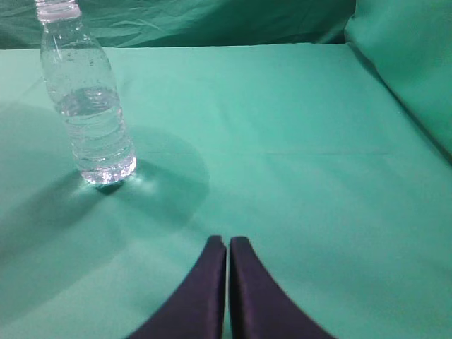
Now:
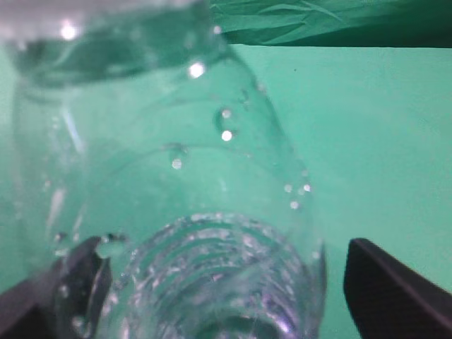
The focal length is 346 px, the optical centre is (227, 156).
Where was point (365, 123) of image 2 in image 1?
[172, 83]
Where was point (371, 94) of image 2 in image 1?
[177, 70]
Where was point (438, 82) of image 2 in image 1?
[210, 63]
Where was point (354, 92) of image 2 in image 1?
[169, 70]
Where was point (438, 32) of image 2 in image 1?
[217, 37]
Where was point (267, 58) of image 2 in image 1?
[118, 54]
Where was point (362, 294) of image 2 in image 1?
on the gripper
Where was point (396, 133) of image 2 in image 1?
[186, 85]
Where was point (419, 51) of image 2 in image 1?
[206, 48]
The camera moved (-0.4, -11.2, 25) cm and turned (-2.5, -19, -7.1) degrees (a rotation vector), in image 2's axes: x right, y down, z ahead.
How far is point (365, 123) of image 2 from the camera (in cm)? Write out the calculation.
In image 1: (172, 83)
Lens distortion: small
Without the rotation = (172, 83) rotated by (2.5, 19, 7.1) degrees = (298, 67)
Disparity in x = 298 − 365 = -67 px
Pixels from centre = 298 − 227 = 71 px
Depth = (focal length × move right − pixels from centre × move ahead) ÷ disparity = (346 × (-0.4) − 71 × 25) ÷ (-67) = (-138.4 − 1775) ÷ (-67) = -1913.4 ÷ (-67) = 28.6 cm
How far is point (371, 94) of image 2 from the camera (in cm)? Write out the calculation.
In image 1: (177, 70)
Lens distortion: small
Without the rotation = (177, 70) rotated by (2.5, 19, 7.1) degrees = (305, 54)
Disparity in x = 305 − 371 = -66 px
Pixels from centre = 305 − 227 = 78 px
Depth = (focal length × move right − pixels from centre × move ahead) ÷ disparity = (346 × (-0.4) − 78 × 25) ÷ (-66) = (-138.4 − 1950) ÷ (-66) = -2088.4 ÷ (-66) = 31.6 cm
